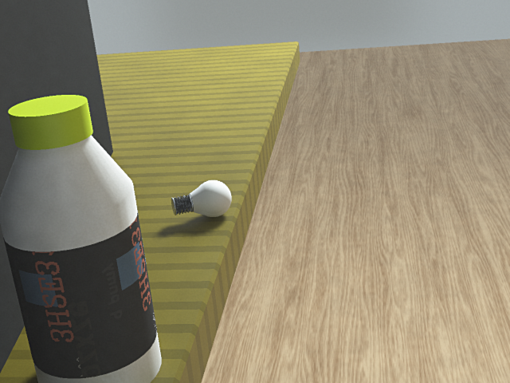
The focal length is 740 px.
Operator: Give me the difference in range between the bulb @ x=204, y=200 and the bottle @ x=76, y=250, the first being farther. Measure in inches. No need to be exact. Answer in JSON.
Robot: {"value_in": 7}
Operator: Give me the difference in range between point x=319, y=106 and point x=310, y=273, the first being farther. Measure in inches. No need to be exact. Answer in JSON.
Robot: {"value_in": 59}
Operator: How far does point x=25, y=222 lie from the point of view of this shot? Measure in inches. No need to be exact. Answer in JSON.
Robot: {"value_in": 11}
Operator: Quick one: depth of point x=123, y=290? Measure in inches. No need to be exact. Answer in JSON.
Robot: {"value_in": 12}
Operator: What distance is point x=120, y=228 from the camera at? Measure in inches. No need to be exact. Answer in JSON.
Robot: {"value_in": 11}
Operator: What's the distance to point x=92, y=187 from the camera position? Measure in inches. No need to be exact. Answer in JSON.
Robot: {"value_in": 11}
